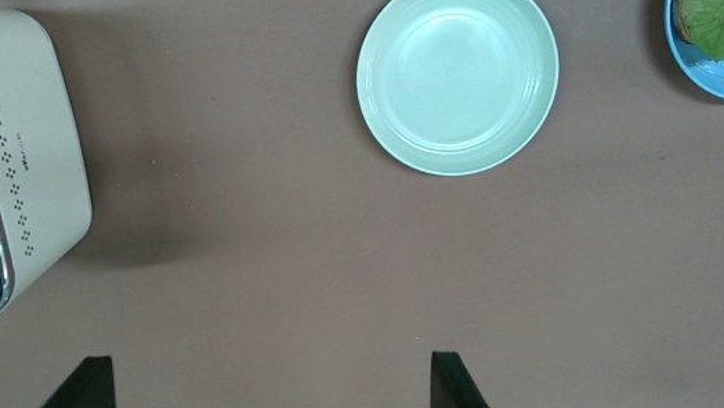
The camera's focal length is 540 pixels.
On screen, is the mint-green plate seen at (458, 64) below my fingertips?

No.

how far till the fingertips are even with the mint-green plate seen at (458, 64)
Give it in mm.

388 mm or so.

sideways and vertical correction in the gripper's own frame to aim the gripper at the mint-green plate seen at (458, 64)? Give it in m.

Shift 0.159 m right and 0.129 m up.

